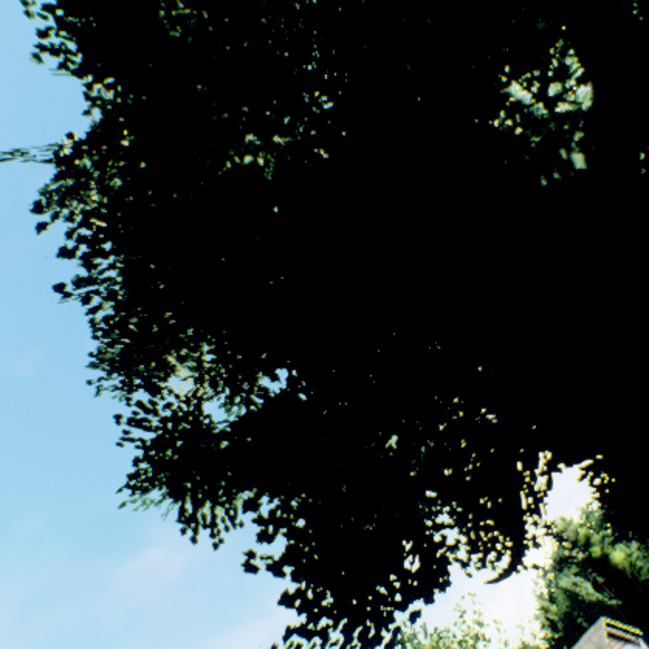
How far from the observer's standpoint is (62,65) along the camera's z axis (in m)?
15.9

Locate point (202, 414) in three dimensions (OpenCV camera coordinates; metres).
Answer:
(-3.70, 2.91, 16.29)

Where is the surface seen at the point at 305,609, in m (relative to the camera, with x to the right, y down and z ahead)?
(-0.43, 8.60, 14.83)

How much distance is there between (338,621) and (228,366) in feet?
26.9

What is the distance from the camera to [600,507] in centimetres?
7262

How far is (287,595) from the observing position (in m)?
15.9

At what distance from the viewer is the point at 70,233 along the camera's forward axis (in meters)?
15.9

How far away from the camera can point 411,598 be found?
483 inches

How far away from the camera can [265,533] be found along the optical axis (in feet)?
36.6

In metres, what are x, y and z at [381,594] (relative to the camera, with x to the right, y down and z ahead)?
(1.54, 6.86, 12.27)

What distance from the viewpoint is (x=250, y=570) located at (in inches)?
603

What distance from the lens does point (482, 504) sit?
12736 mm

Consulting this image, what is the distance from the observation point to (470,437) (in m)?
10.5
